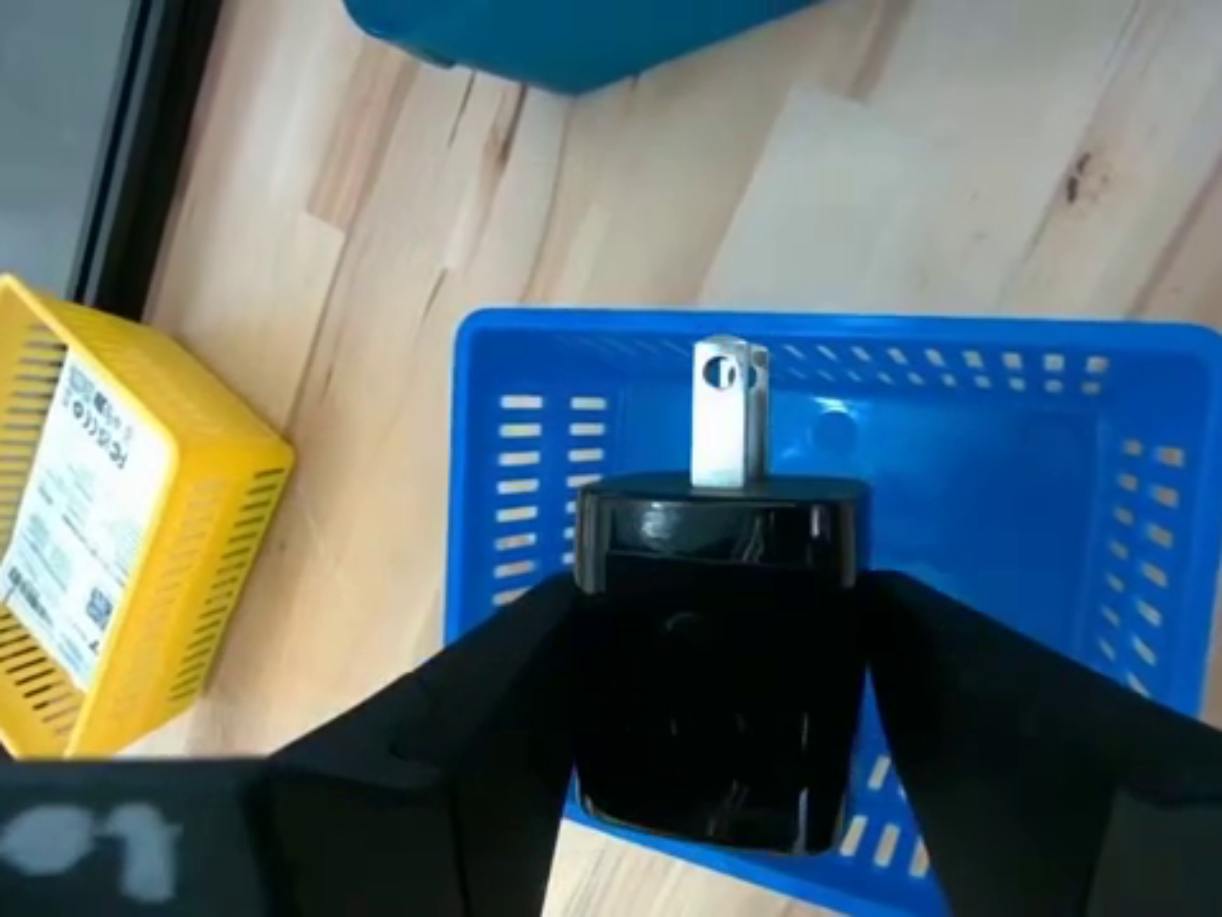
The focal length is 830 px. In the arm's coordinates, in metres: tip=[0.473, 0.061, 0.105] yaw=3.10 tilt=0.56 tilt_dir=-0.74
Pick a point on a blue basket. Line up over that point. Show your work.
Blue basket: at (1039, 434)
Where the gripper would land: (733, 610)
Error right in the picture ≈ 0.035 m
Error up in the picture ≈ 0.026 m
Picture right, in the arm's axes = (cos(yaw), sin(yaw)) = (cos(3.10), sin(3.10)) = (-0.999, 0.042)
Picture up, in the arm's axes = (-sin(yaw), cos(yaw)) = (-0.042, -0.999)
Move = error right · picture right + error up · picture up = 0.035 · (-0.999, 0.042) + 0.026 · (-0.042, -0.999) = (-0.036, -0.025) m
Goal = tip + move = (0.473, 0.061) + (-0.036, -0.025) = (0.437, 0.036) m
Distance to move = √((-0.036)² + (-0.025)²) = 0.044 m
Lined up before moving (within 0.02 m)? 0.044 ≥ 0.02, so no
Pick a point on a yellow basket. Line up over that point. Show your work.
Yellow basket: at (54, 722)
Where the gripper would land: (733, 610)
Error right in the picture ≈ -0.296 m
Error up in the picture ≈ -0.074 m
Picture right, in the arm's axes = (cos(yaw), sin(yaw)) = (cos(3.10), sin(3.10)) = (-0.999, 0.042)
Picture up, in the arm's axes = (-sin(yaw), cos(yaw)) = (-0.042, -0.999)
Move = error right · picture right + error up · picture up = -0.296 · (-0.999, 0.042) + (-0.074) · (-0.042, -0.999) = (0.299, 0.061) m
Goal = tip + move = (0.473, 0.061) + (0.299, 0.061) = (0.772, 0.122) m
Distance to move = √(0.299² + 0.061²) = 0.305 m
Lined up before moving (within 0.02 m)? 0.305 ≥ 0.02, so no
